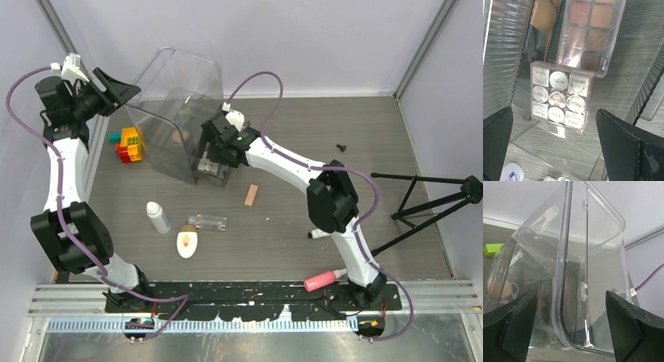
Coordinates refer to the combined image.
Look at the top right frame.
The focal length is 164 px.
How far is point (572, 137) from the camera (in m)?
0.26
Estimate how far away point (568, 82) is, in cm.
15.7
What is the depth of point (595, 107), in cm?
23.5
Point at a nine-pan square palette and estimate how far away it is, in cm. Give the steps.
Pixel: (559, 97)
Opposite edges: (531, 92), (588, 102)
Apparent span = √((588 − 531)² + (102 − 92)²) = 58 px
Actual span ≈ 6.2 cm
Distance = focal length × actual span / apparent span = 164 × 6.2 / 58 = 17.5 cm
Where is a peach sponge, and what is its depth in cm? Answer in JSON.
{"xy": [544, 15], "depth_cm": 17.9}
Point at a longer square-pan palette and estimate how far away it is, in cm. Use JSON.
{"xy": [590, 30], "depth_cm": 15.8}
